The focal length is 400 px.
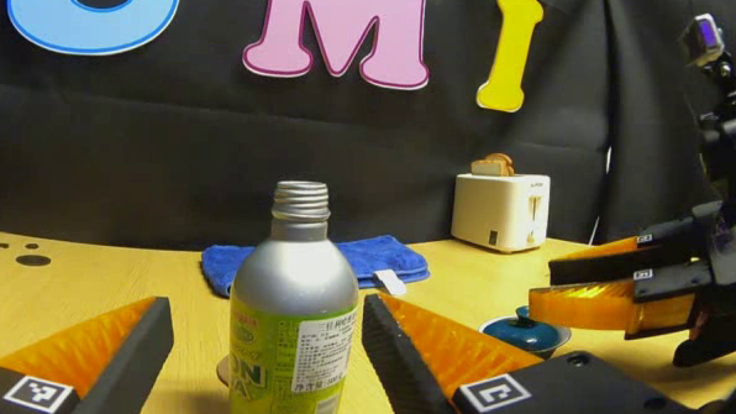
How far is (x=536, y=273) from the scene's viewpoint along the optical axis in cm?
63.4

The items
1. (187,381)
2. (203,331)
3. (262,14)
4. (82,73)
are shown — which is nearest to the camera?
(187,381)

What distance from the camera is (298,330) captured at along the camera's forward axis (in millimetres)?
165

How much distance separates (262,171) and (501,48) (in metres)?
0.62

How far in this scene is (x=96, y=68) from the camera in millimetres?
454

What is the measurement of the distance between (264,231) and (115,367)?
1.911ft

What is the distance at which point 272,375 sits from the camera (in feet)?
0.55

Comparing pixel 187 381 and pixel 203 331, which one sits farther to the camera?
pixel 203 331

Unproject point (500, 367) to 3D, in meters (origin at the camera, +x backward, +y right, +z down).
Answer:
(-0.109, 0.043, 0.058)

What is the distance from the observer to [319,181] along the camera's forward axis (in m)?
0.69

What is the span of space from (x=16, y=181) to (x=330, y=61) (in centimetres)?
58.0

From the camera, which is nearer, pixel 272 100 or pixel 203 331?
pixel 203 331

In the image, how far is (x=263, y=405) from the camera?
172 mm

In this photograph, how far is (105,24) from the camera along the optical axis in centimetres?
42.7

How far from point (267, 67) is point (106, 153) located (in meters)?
0.30

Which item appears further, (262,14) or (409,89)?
(409,89)

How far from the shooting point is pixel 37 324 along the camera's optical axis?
27.6cm

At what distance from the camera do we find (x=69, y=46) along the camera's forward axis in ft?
1.37

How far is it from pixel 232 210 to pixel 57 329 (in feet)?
1.25

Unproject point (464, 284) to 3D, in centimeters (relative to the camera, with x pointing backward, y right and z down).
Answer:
(-58.8, 15.0, 13.8)

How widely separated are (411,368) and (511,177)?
76.3 cm

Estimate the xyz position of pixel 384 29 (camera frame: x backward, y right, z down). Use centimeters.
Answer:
(-65.4, 4.2, -35.5)

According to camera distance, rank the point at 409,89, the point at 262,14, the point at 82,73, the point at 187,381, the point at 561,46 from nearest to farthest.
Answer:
the point at 187,381, the point at 82,73, the point at 262,14, the point at 409,89, the point at 561,46
